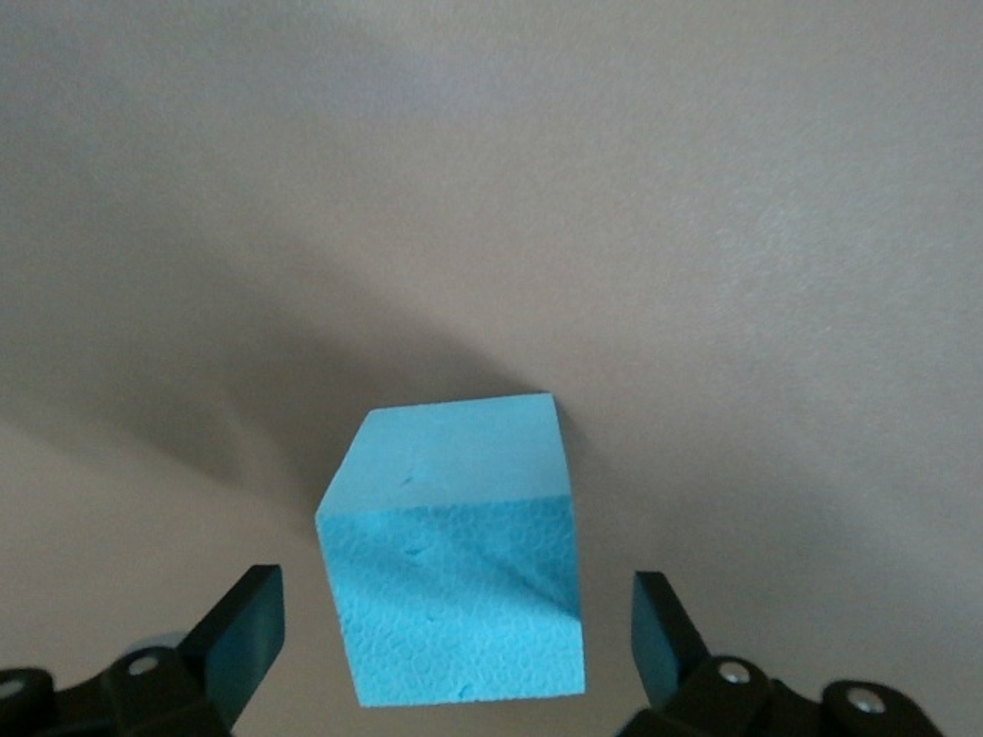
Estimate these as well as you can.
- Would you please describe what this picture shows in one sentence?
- A light blue foam block sits on a plain greyish surface between the two open black fingers of a gripper, with soft shadows around it.
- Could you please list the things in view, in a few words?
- A foam block and two gripper fingers.
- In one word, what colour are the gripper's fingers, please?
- Black
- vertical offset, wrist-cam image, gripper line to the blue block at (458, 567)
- To line the gripper up with the blue block at (458, 567) in its own frame, it must move 0.020 metres up.
